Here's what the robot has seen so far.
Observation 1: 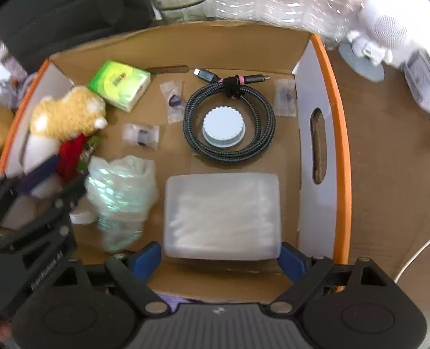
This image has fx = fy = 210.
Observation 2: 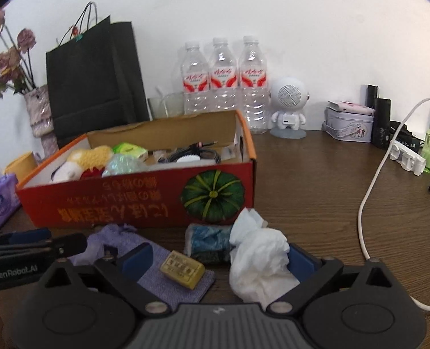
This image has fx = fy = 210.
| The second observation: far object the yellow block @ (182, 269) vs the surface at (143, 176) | the surface at (143, 176) |
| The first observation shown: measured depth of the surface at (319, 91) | 15.5 cm |
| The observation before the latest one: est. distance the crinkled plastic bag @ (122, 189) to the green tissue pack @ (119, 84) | 13.3 cm |
